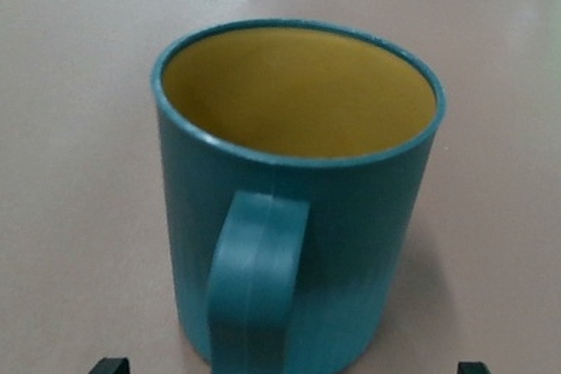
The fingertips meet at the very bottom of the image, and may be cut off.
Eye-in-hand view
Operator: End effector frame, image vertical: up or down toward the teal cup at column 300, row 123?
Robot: Up
